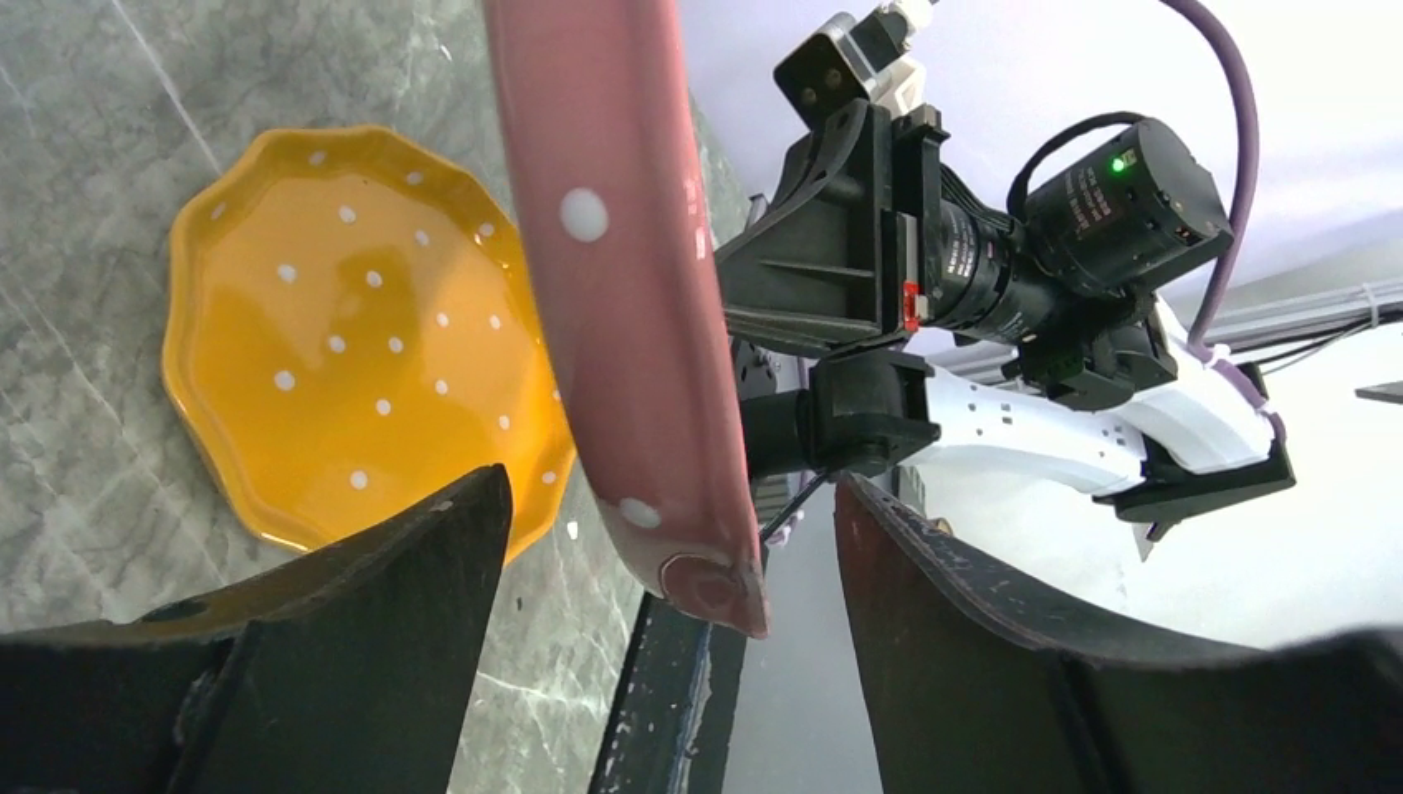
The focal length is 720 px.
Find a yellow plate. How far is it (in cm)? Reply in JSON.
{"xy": [358, 368], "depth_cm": 28.5}
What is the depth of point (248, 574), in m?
0.24
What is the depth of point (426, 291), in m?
0.32
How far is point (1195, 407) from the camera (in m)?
0.43
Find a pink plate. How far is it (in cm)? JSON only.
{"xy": [586, 57], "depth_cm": 8.0}
